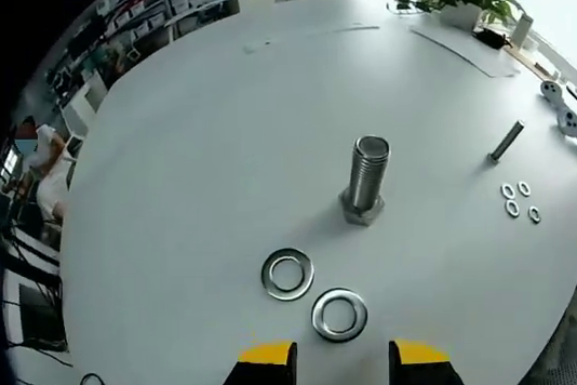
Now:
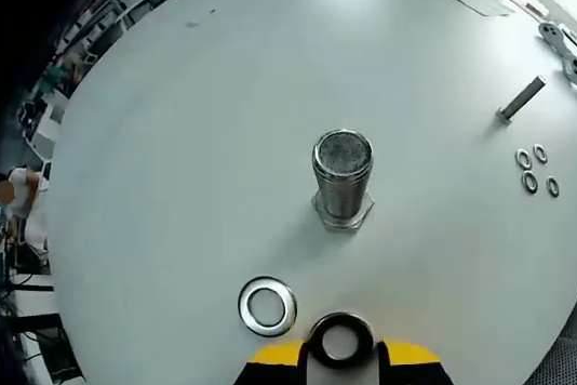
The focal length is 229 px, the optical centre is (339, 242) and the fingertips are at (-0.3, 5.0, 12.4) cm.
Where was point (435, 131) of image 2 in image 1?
[435, 164]
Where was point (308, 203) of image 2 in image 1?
[334, 198]
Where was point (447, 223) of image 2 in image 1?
[440, 231]
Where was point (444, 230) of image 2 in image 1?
[438, 236]
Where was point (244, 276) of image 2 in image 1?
[272, 247]
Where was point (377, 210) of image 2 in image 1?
[386, 212]
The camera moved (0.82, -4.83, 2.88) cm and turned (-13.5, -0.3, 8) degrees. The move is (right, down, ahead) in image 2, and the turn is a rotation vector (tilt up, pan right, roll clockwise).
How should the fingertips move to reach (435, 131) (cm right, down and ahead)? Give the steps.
Match in image 1: (435, 164)
Lens distortion: large, but it mostly cancels out here
With the camera's turn undone = (435, 164) rotated by (13.5, 0.3, -8) degrees = (431, 82)
Parallax in y = 82 - 131 = -49 px
Pixels from centre = 82 - 242 = -160 px
Depth = (focal length · move down - pixels from centre · move ahead) / parallax = (229 · (-4.83) - (-160) · 2.88) / (-49) = (-1106.07 - (-460.8)) / (-49) = -645.27 / (-49) = 13.2 cm
Right of the camera ≈ 6.5 cm
Down from the camera ≈ -7.5 cm
Offset = (right, down, depth) - fingertips = (6.5, -7.5, 13.2) - (-0.3, 5.0, 12.4) = (6.8, -12.5, 0.8) cm
Between the fingers? no
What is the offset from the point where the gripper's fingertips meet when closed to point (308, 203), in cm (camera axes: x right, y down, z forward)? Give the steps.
Match in image 1: (334, 198)
Lens distortion: small
With the camera's turn undone = (334, 198) rotated by (13.5, 0.3, -8) degrees = (324, 140)
Parallax in y = 140 - 203 = -63 px
Pixels from centre = 140 - 242 = -102 px
Depth = (focal length · move down - pixels from centre · move ahead) / parallax = (229 · (-4.83) - (-102) · 2.88) / (-63) = (-1106.07 - (-293.76)) / (-63) = -812.31 / (-63) = 12.9 cm
Right of the camera = (x - centre x) · depth / focal length = (308 - 339) · 12.9 / 229 = -1.7 cm
Down from the camera = (y - centre y) · depth / focal length = (203 - 242) · 12.9 / 229 = -2.2 cm
Offset = (right, down, depth) - fingertips = (-1.7, -2.2, 12.9) - (-0.3, 5.0, 12.4) = (-1.4, -7.2, 0.5) cm
Between the fingers? no
